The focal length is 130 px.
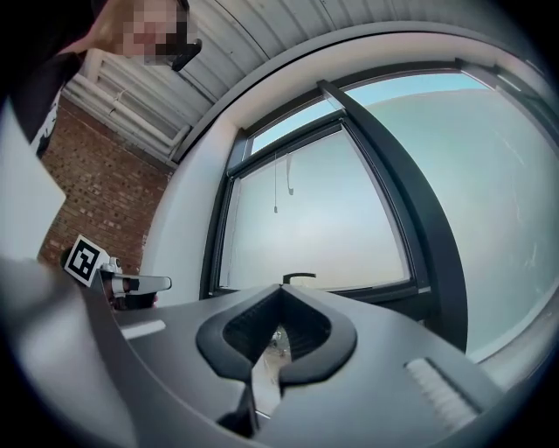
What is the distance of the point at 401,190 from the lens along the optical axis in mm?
281

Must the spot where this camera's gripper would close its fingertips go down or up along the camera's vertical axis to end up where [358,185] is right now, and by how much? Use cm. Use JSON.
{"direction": "up", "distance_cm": 18.4}

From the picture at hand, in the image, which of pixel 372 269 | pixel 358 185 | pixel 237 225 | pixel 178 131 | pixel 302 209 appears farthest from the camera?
pixel 178 131

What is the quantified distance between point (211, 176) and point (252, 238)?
21.12 inches

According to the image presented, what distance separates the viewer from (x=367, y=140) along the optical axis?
0.400 metres

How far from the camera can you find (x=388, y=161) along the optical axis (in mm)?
314

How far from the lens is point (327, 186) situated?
52.2 cm

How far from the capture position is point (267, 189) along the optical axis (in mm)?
717

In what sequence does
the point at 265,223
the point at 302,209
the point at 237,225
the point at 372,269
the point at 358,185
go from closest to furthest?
the point at 372,269, the point at 358,185, the point at 302,209, the point at 265,223, the point at 237,225

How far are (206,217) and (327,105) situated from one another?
46.67 inches

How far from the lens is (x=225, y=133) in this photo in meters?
1.005

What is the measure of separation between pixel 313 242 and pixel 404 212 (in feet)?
1.007

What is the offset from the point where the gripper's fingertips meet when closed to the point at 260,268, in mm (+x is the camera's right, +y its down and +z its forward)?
(-88, 161, 443)

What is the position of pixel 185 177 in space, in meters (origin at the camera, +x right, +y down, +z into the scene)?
(-0.552, -0.240, 0.630)

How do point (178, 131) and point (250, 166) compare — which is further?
point (178, 131)

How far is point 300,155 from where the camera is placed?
2.250 ft

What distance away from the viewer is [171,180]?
1254 millimetres

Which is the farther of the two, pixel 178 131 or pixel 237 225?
pixel 178 131

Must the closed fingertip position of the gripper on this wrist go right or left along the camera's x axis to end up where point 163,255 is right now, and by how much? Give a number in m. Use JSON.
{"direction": "left", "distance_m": 0.521}

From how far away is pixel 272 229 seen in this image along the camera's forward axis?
0.595m

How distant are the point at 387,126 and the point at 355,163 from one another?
0.277 metres

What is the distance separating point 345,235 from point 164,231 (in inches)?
29.89

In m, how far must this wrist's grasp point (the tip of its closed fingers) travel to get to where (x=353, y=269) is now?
0.357

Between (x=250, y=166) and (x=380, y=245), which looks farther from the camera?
(x=250, y=166)

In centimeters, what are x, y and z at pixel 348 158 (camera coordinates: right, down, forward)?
(29.1, -26.8, 51.7)

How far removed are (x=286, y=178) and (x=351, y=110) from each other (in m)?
0.468

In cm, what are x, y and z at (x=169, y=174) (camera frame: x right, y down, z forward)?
(-154.5, -60.9, 140.8)
